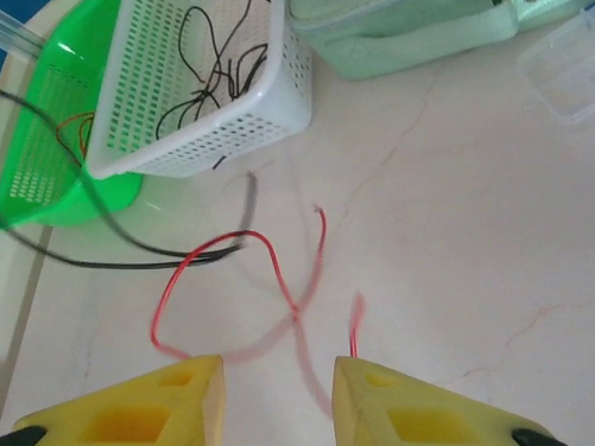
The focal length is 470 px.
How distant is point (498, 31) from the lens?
325 millimetres

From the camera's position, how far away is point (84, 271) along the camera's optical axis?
629 mm

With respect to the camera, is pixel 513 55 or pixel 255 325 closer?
pixel 513 55

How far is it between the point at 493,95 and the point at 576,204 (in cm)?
10.4

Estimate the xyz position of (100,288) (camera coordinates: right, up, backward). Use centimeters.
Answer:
(-25.4, -8.5, -58.9)

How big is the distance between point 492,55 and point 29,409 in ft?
2.224

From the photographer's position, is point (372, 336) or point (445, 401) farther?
point (372, 336)

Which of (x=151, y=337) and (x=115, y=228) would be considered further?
(x=115, y=228)

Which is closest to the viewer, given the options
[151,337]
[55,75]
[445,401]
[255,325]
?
[445,401]

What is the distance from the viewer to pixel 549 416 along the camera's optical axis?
270mm

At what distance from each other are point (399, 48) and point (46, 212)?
438 mm

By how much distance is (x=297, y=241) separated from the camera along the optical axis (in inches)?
16.47

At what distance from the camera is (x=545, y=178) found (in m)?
0.310

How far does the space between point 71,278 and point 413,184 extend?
0.505 m

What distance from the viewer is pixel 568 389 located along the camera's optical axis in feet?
0.881

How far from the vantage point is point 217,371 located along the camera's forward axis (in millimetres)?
85

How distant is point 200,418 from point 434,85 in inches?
14.44

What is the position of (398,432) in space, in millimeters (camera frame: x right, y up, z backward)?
(15, -32, -73)

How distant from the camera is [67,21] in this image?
72.9cm

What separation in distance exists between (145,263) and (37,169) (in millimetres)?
303

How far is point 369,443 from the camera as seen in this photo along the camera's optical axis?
0.208ft

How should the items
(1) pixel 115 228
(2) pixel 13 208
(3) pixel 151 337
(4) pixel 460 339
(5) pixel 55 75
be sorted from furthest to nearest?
(5) pixel 55 75, (2) pixel 13 208, (1) pixel 115 228, (3) pixel 151 337, (4) pixel 460 339

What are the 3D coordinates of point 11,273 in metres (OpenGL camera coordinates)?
(-0.472, -0.083, -0.742)
